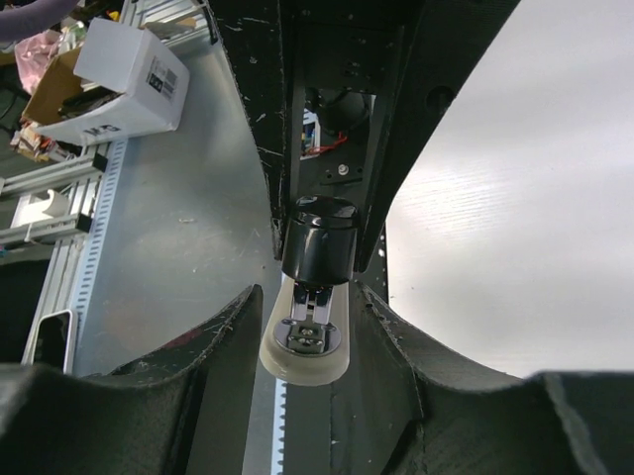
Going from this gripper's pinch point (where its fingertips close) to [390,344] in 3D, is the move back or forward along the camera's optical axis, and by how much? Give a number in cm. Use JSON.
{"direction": "back", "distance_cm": 6.1}

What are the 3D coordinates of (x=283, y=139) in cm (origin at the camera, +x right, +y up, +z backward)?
(-1.1, 3.4, -12.9)

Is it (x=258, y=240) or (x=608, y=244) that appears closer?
(x=608, y=244)

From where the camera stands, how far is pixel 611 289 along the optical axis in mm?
343

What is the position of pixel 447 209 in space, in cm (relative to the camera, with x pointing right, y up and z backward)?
(14.5, 3.5, -43.0)

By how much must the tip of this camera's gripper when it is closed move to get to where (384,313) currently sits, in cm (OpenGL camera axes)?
(2.3, -0.1, 3.7)

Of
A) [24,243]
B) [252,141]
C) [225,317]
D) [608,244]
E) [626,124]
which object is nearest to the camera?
[225,317]

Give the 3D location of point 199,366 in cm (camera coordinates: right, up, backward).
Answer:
(-2.2, -2.4, -7.4)

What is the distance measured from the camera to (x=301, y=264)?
0.455 ft

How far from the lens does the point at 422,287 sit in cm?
41.2

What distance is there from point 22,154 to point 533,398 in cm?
288.8

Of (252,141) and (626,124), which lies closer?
(626,124)

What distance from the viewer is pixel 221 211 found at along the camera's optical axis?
0.559m

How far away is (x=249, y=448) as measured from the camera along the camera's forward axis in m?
0.426

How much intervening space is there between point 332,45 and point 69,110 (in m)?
0.712

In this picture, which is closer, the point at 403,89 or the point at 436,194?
the point at 403,89

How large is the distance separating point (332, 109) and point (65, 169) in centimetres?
54.8

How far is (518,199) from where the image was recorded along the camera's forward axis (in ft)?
1.321

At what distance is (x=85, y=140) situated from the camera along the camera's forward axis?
694mm

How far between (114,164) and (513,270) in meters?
0.671

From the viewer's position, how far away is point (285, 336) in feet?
0.507

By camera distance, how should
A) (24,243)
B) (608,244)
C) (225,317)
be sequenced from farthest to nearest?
(24,243) > (608,244) > (225,317)

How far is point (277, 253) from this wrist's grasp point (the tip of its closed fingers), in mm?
23

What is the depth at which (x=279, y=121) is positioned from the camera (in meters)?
0.125

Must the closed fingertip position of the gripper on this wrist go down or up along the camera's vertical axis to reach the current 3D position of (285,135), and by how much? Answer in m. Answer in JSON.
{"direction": "up", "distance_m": 0.055}

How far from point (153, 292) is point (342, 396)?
31.7 centimetres

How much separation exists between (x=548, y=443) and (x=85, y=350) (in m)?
0.666
